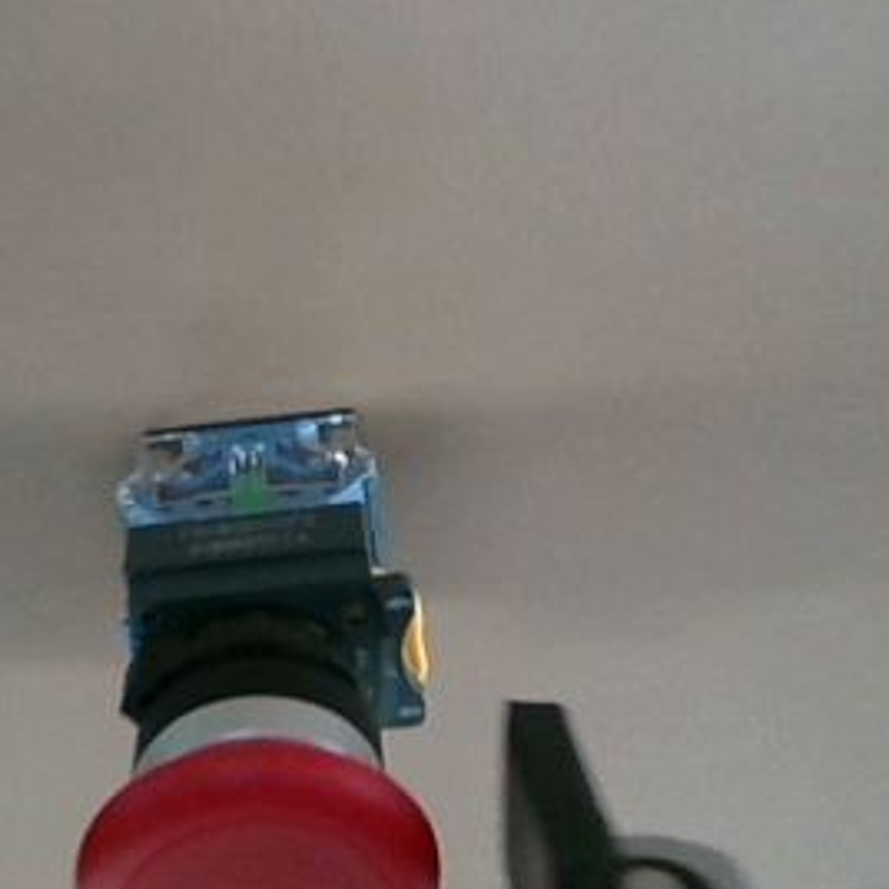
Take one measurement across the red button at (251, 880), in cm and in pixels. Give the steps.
Real size ≈ 3.8 cm
Opposite edges: (77, 880), (436, 880)
Apparent size = 436 - 77 = 359 px
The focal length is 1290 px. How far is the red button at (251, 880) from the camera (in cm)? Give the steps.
Distance = focal length * real size / apparent size = 1290 * 3.8 / 359 = 13.7 cm
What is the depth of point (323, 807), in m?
0.132
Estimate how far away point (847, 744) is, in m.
0.233
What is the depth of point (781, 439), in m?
0.204
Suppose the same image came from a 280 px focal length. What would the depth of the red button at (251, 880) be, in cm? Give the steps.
Distance = focal length * real size / apparent size = 280 * 3.8 / 359 = 3.0 cm
